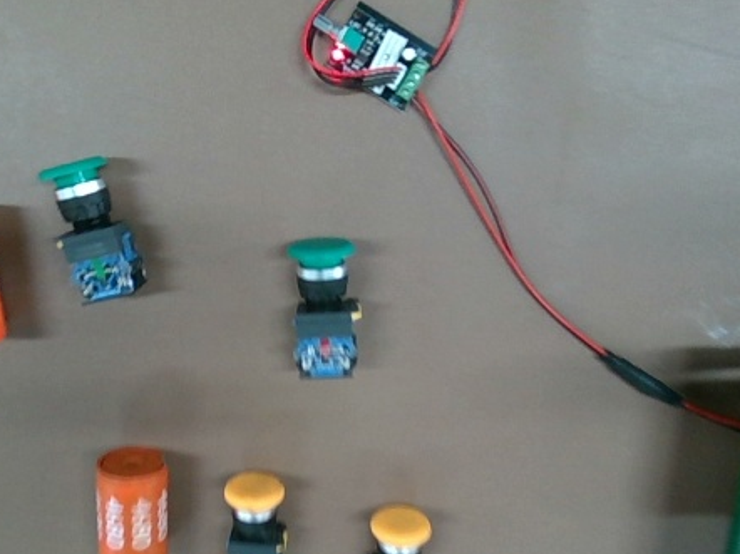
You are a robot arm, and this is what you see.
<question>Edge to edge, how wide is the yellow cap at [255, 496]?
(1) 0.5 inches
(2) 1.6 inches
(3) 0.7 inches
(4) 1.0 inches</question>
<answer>(2)</answer>
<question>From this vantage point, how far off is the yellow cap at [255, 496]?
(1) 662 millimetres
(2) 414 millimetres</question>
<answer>(2)</answer>
